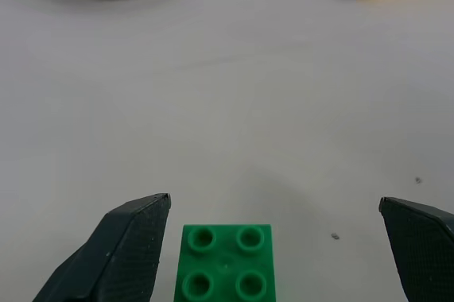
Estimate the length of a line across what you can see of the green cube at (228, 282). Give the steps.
True size: about 3.2 cm
Opposite edges: (176, 282), (274, 282)
Apparent size = 274 - 176 = 98 px
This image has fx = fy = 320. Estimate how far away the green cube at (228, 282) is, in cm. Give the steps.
Distance from the camera = focal length * true size / apparent size = 320 * 3.2 / 98 = 10.4 cm
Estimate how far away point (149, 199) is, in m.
0.09
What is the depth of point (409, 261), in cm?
8.4
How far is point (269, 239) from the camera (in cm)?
10.9
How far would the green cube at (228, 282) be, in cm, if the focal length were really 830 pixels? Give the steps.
Distance from the camera = focal length * true size / apparent size = 830 * 3.2 / 98 = 27.1 cm
